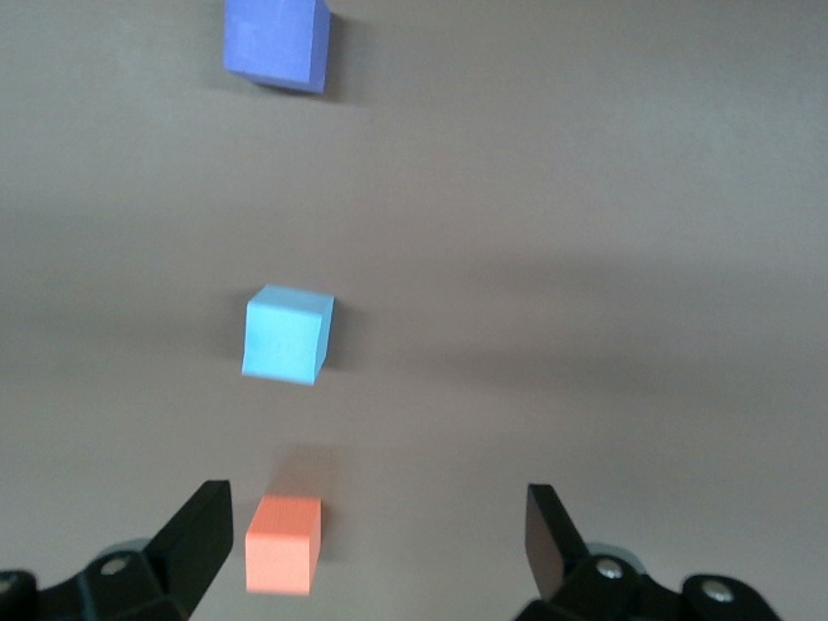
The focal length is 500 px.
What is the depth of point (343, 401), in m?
0.481
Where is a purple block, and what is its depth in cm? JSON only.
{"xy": [274, 42], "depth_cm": 33.3}
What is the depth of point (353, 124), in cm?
40.8
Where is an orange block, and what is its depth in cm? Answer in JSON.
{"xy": [283, 545], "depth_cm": 46.4}
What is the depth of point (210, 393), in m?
0.476
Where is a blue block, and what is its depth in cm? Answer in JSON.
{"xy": [287, 335], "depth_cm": 39.9}
